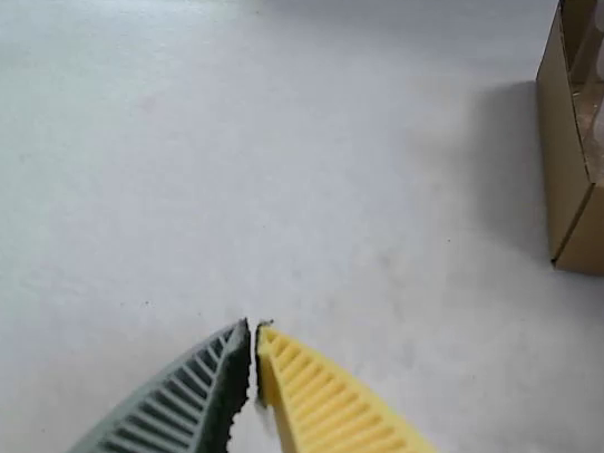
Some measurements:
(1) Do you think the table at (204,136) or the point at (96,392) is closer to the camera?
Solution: point at (96,392)
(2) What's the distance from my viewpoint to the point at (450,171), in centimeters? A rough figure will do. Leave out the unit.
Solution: 32
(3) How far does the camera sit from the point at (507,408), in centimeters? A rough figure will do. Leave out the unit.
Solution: 22
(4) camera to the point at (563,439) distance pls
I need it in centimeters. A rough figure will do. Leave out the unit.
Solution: 21
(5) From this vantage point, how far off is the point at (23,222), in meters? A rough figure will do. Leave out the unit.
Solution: 0.32
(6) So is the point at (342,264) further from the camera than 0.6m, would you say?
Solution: nope
